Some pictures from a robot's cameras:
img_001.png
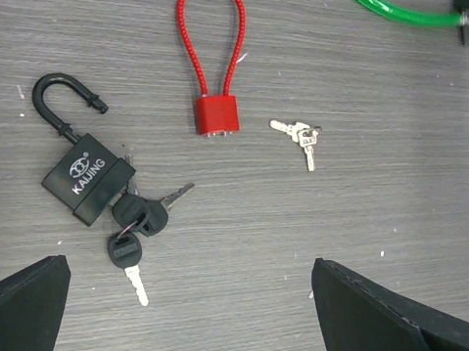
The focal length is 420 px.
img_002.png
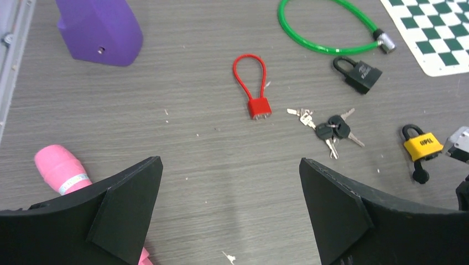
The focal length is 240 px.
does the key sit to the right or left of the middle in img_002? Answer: right
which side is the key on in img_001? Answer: left
